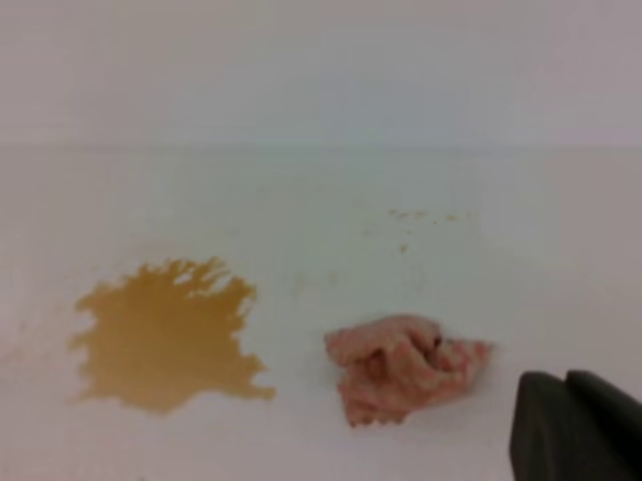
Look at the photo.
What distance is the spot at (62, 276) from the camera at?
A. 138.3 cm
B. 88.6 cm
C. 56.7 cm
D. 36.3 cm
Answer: C.
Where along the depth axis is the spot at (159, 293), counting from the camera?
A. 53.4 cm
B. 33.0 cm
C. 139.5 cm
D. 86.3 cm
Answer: A.
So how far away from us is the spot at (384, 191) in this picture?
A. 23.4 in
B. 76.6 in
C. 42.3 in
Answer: A.
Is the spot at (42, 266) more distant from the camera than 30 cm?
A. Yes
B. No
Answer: A.
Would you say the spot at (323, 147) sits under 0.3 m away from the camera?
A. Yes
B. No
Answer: B.
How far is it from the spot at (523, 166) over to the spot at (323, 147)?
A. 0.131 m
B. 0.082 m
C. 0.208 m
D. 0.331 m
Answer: C.
